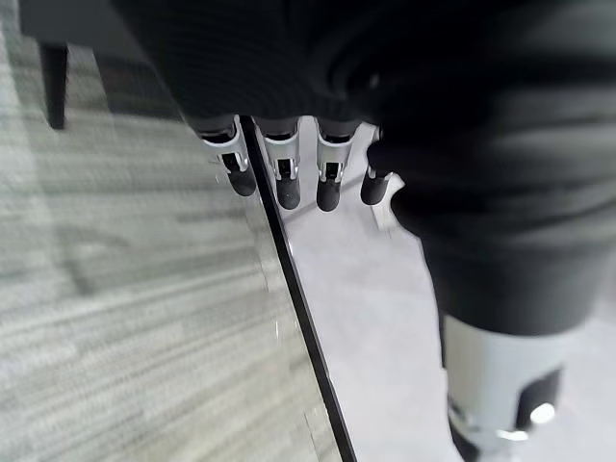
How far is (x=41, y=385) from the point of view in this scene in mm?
427

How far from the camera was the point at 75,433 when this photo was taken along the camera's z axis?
439mm

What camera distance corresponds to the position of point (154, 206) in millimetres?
618

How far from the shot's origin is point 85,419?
452 millimetres

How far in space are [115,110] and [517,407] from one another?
0.78 m

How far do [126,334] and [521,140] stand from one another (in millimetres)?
618

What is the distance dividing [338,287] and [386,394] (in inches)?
9.72

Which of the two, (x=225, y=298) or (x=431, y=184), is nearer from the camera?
(x=431, y=184)

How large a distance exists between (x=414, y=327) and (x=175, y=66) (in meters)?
0.59

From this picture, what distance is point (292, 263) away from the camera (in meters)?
0.78

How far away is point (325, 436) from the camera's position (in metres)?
0.77

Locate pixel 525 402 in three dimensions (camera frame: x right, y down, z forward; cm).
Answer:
(5.2, 3.8, 7.4)

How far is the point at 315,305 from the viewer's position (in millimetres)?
748

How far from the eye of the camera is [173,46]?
0.06 metres

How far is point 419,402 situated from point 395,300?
0.20 meters

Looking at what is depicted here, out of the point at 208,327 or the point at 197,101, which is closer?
the point at 197,101

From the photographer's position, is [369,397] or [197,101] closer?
[197,101]

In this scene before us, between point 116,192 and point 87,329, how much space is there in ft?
0.83

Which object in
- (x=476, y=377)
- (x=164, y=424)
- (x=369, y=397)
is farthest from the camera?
(x=369, y=397)

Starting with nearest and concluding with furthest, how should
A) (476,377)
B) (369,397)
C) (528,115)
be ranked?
(528,115), (476,377), (369,397)

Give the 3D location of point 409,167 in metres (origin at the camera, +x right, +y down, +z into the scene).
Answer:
(0.019, -0.017, 0.061)

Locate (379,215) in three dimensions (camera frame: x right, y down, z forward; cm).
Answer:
(12.9, -6.9, 59.5)

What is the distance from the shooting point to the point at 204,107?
8.1 centimetres
